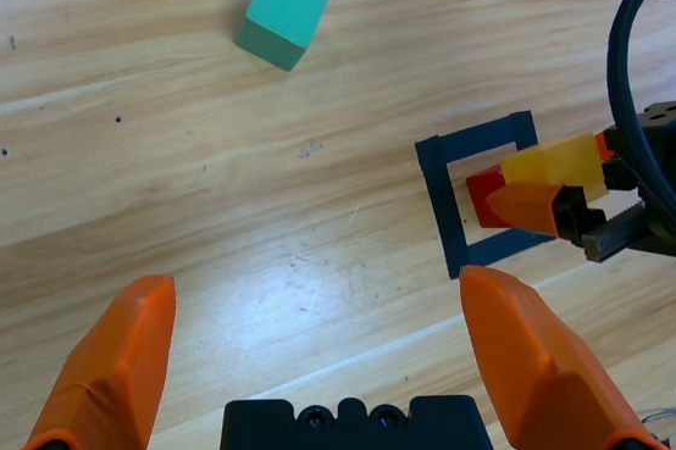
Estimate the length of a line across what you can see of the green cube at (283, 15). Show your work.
Real size ≈ 4.0 cm
Opposite edges: (250, 2), (316, 29)
Size in pixels = √((316 - 250)² + (29 - 2)²) = 71 px
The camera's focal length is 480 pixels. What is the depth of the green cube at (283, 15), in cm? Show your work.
Depth = focal length × real size / size in pixels = 480 × 4.0 / 71 = 27.0 cm
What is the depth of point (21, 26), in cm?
27.5
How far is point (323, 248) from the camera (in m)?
0.327
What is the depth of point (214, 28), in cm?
30.2
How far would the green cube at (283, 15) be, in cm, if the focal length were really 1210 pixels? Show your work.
Depth = focal length × real size / size in pixels = 1210 × 4.0 / 71 = 68.2 cm
